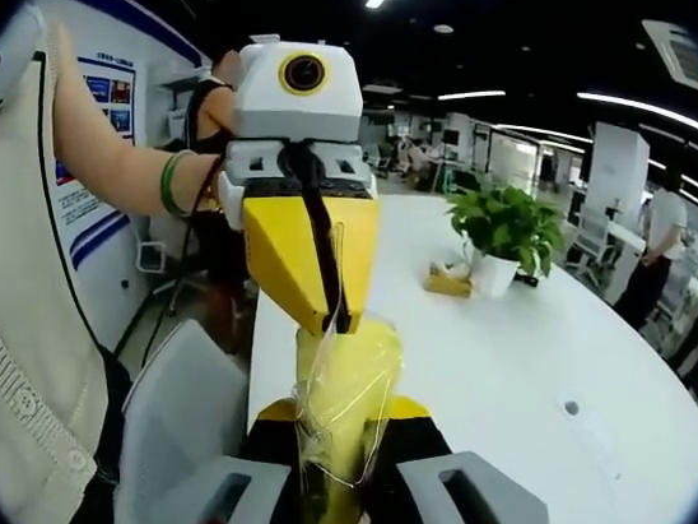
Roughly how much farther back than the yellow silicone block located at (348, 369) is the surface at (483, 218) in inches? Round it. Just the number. 22
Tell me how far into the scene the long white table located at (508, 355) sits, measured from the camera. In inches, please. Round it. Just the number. 20
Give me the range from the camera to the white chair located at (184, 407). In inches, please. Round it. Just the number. 11
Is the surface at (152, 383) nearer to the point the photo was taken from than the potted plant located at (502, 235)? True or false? True
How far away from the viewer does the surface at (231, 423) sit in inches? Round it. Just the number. 14
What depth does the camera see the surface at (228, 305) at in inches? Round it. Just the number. 57
